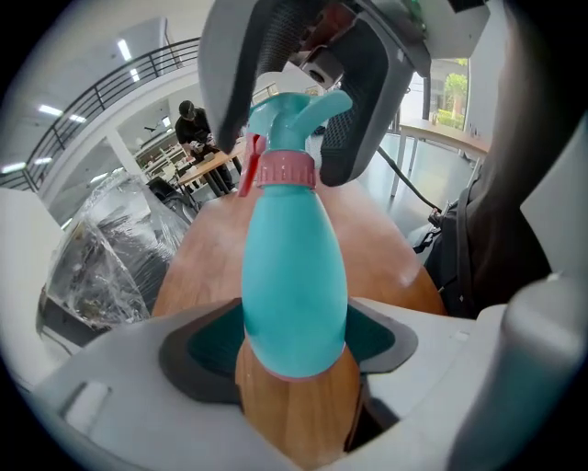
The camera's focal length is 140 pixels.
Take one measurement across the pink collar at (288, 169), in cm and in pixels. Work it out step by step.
Actual span ≈ 2.8 cm
Opposite edges: (256, 168), (315, 170)
Span in pixels = √((315 - 256)² + (170 - 168)²) = 59 px
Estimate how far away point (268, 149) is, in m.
0.06
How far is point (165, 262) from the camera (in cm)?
40.7
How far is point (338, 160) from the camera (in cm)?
6.8
